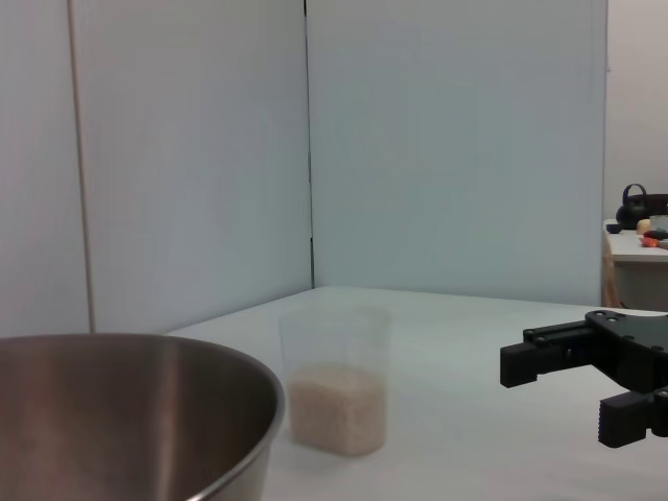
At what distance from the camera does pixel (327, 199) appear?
Close to 92.0 cm.
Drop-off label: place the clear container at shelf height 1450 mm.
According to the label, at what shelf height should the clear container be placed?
The clear container should be placed at a shelf height of 1450 mm.
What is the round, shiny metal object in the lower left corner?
It is a metal bowl or pot.
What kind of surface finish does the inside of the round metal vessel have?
Smooth, brushed metal
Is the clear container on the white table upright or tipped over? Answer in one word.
Upright
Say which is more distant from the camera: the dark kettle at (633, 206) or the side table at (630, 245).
The dark kettle is more distant.
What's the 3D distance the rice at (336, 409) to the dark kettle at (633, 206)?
Just about 178.3 cm.
